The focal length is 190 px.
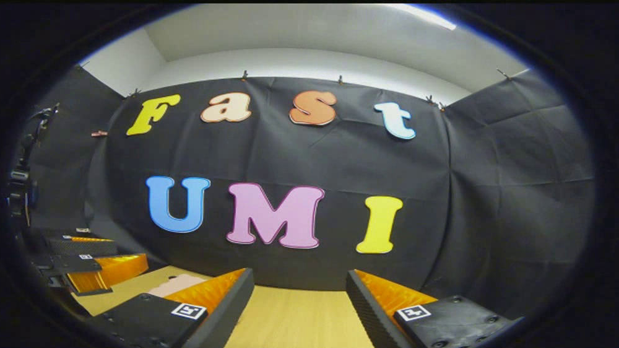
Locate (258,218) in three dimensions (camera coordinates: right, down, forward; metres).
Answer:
(-0.183, 0.179, 0.639)

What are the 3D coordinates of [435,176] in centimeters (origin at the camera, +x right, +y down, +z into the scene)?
(58.6, -2.4, 71.7)

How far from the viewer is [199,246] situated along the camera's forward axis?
61.0 cm

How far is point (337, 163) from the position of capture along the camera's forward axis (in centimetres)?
68.9

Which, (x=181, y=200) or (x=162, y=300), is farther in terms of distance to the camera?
(x=181, y=200)

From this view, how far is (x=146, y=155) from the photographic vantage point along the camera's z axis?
25.04 inches

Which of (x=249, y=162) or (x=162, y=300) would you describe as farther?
(x=249, y=162)

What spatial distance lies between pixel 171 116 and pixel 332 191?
0.863 m

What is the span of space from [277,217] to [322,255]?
9.31 inches

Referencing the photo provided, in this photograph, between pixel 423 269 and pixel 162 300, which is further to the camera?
pixel 423 269

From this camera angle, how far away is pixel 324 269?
63.0 centimetres

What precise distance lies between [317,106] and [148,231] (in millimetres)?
1007

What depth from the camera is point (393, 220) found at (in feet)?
2.194

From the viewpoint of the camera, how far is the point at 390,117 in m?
0.742

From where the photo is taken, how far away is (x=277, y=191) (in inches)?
25.96

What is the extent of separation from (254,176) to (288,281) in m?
0.481

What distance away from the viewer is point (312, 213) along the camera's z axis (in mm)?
655
